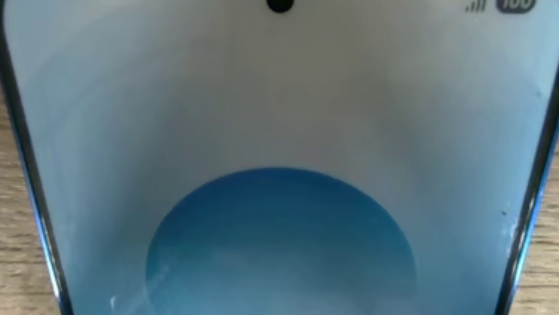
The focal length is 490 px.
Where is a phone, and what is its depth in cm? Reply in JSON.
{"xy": [286, 109], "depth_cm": 6.3}
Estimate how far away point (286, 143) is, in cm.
6.5
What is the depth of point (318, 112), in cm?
6.3
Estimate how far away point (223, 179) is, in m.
0.07
